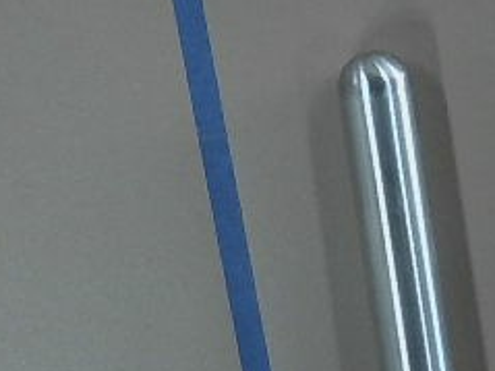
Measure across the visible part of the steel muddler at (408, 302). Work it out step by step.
Actual span ~ 2.1 cm
Endpoints: (376, 307), (440, 298)
Span in pixels = sqrt((440 - 376)**2 + (307 - 298)**2) = 65 px
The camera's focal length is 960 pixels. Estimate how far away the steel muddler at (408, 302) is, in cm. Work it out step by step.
Depth = focal length * actual span / span in pixels = 960 * 2.1 / 65 = 31.0 cm
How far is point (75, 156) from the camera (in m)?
0.324
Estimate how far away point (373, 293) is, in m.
0.318
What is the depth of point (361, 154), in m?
0.311
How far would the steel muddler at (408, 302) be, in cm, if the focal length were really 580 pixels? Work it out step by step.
Depth = focal length * actual span / span in pixels = 580 * 2.1 / 65 = 18.7 cm
